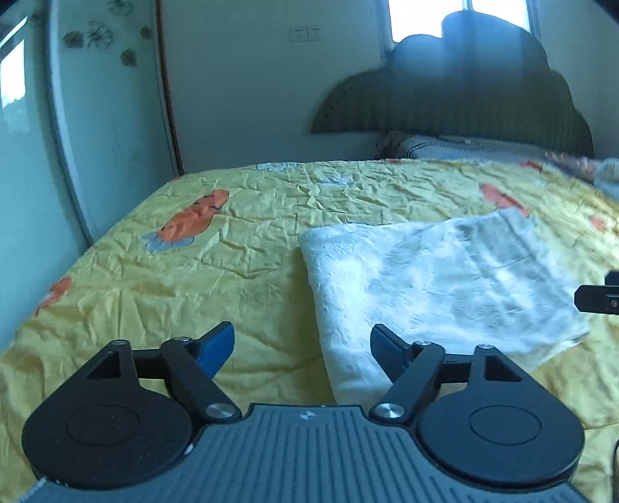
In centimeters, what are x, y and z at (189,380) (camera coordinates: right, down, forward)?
(-3.2, 3.4, 7.1)

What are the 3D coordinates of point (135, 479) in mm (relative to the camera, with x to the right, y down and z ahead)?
(-32, 41, 35)

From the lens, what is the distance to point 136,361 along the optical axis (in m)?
0.08

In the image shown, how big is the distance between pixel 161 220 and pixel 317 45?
4.027 ft

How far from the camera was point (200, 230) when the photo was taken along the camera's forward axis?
0.43 metres

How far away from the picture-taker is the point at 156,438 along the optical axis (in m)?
0.05

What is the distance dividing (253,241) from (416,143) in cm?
98.7

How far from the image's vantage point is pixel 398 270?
0.920ft

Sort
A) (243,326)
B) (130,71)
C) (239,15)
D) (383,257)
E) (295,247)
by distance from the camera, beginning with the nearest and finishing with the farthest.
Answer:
(243,326), (383,257), (295,247), (130,71), (239,15)

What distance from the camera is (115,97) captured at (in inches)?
32.70

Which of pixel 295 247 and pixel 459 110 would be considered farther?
pixel 459 110

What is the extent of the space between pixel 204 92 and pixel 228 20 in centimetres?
41.9

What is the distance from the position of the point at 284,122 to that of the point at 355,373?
4.647 ft

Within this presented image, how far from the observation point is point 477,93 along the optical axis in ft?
3.81

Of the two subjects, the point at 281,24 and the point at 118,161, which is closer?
the point at 118,161

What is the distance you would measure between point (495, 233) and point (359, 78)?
124.1 cm

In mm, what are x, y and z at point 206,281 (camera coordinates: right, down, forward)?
(-113, 24, 317)

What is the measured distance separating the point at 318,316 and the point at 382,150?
123.7cm

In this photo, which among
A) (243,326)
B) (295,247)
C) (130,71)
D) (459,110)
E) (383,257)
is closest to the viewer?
(243,326)

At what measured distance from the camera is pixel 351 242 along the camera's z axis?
0.30m

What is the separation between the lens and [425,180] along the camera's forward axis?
1.897 feet

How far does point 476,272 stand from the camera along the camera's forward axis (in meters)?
0.27

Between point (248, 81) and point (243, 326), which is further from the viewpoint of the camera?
point (248, 81)
